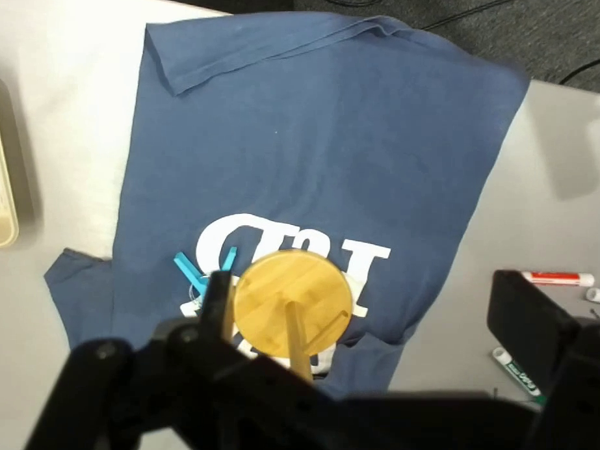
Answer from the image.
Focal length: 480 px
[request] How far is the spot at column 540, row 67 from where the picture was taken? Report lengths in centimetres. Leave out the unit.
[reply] 133.2
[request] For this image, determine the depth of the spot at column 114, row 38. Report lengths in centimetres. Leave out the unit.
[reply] 53.7
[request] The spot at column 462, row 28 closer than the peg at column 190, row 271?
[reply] nope
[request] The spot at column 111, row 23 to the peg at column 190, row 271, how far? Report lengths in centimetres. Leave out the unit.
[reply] 31.5
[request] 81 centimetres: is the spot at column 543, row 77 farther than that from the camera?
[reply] yep
